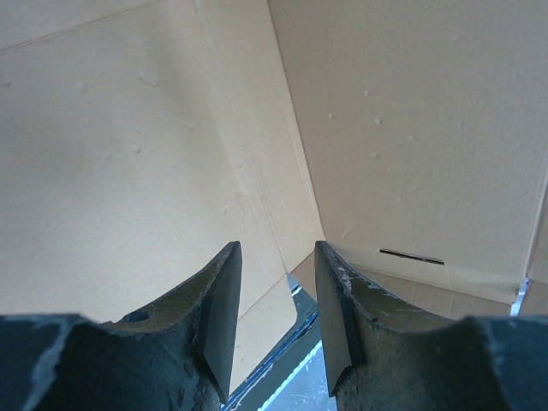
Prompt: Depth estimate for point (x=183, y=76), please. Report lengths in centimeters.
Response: 20.8 cm

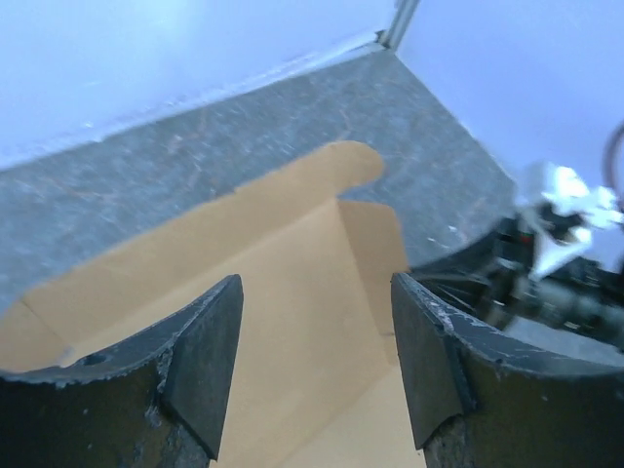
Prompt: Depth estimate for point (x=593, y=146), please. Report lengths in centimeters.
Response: 60.5 cm

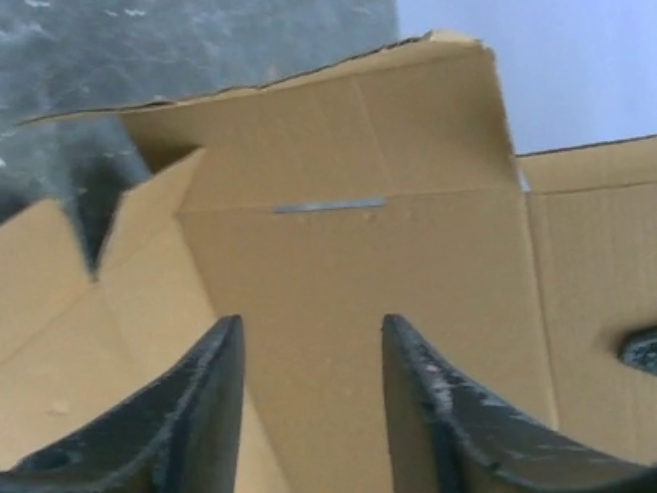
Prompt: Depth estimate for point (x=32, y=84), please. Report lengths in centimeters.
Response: 27.5 cm

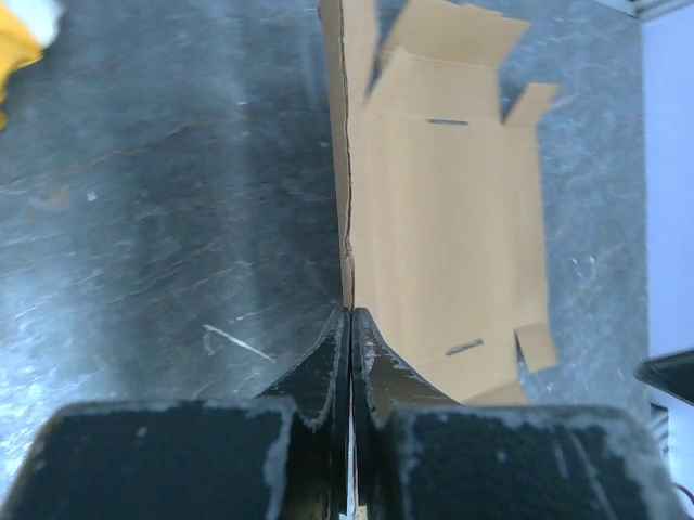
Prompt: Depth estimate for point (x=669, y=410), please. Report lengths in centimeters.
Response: 80.1 cm

